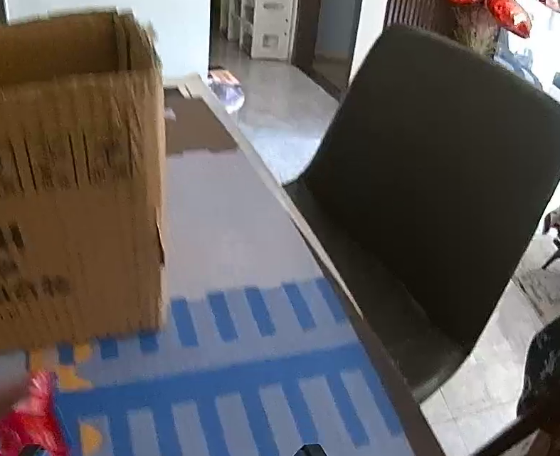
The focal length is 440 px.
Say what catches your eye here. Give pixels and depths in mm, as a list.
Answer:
- chair [437, 213]: 600 mm

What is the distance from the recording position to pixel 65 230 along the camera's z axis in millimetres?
166

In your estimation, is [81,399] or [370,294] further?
[370,294]

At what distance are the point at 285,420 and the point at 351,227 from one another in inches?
22.33

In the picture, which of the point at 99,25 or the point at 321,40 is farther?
the point at 321,40

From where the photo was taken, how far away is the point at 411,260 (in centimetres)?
64.6

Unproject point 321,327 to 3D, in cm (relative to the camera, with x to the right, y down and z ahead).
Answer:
(2.6, 5.8, 26.0)

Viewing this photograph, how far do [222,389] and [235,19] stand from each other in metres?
3.97

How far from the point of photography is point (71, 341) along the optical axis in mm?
213

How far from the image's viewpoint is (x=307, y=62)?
11.341 feet

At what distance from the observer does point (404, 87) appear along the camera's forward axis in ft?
2.10

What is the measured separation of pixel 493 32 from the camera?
2173 millimetres

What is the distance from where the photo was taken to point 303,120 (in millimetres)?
2494

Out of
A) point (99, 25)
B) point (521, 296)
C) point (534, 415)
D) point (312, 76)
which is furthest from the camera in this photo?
point (312, 76)

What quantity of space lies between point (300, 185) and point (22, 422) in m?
0.71

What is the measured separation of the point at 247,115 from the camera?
95.80 inches

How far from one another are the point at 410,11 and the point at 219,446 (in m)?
2.54

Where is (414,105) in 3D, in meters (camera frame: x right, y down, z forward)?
(0.208, -0.190, 0.629)
